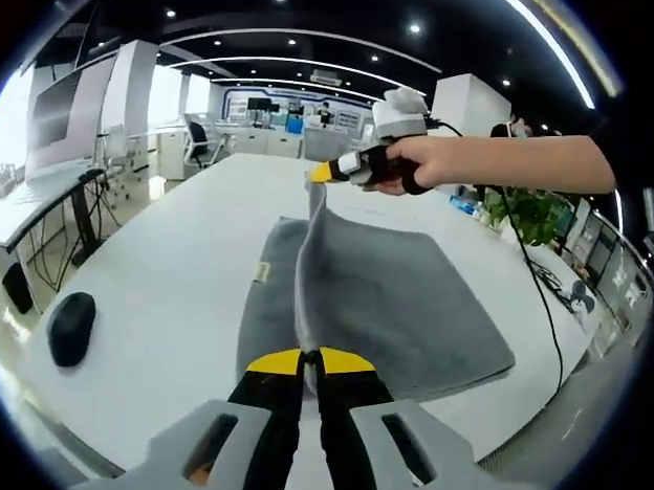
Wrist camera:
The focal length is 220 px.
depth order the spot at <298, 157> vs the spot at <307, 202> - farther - The spot at <298, 157>
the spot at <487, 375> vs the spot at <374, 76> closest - The spot at <487, 375>
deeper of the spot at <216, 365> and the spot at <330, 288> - The spot at <330, 288>
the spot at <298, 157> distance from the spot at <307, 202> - 212.9 centimeters
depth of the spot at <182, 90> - 373.4 centimeters
